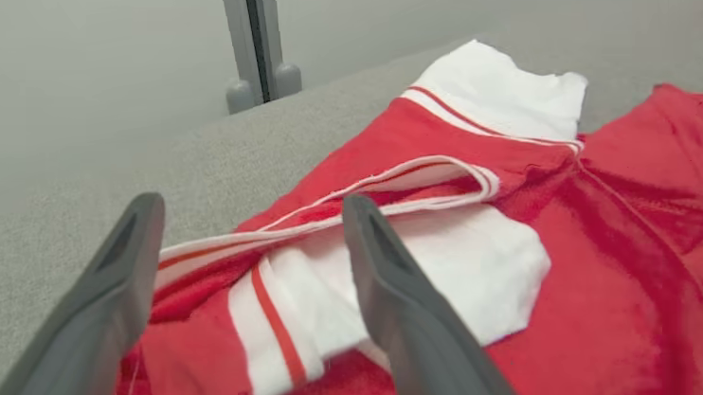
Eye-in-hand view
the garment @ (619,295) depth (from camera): 17 centimeters.
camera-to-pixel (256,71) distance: 62 centimeters.
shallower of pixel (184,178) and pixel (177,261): Pixel (177,261).
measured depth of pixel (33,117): 49 centimeters.
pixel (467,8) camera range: 74 centimeters.
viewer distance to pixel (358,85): 37 centimeters.
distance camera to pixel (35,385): 5 centimeters.
